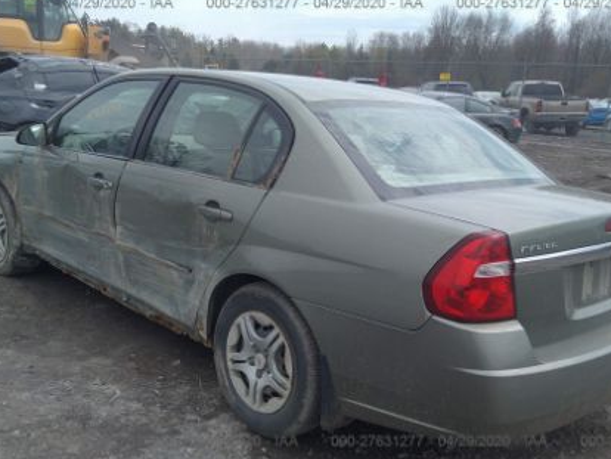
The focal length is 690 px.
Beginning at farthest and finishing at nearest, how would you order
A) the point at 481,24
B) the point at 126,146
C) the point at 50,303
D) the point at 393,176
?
the point at 481,24 > the point at 50,303 > the point at 126,146 > the point at 393,176

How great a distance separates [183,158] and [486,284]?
68.3 inches

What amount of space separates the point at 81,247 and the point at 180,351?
854 mm

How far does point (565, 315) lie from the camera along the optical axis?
2584mm

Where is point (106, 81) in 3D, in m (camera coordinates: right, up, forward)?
(-1.19, 0.89, 4.24)

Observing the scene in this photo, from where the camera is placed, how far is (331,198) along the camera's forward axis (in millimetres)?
2786

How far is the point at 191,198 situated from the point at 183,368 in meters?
1.04

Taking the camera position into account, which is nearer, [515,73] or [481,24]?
[515,73]

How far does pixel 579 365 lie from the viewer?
8.34 ft

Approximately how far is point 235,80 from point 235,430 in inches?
66.3

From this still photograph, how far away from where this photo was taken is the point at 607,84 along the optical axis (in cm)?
3371

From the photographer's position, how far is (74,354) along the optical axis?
390 centimetres

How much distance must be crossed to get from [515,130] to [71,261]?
15.0 meters

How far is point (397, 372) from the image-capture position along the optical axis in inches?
98.1

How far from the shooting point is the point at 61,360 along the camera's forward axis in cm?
382

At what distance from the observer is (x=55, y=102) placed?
9.15 m

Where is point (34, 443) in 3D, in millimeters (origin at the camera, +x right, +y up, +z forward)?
(-1164, -921, 2962)

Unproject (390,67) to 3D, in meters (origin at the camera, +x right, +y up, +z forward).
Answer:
(4.00, 7.62, 32.83)

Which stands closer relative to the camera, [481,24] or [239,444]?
[239,444]

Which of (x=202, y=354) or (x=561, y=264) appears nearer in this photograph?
(x=561, y=264)

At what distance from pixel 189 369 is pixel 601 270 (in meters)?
2.17

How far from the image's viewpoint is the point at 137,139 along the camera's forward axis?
148 inches

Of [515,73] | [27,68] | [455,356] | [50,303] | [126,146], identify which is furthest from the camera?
[515,73]
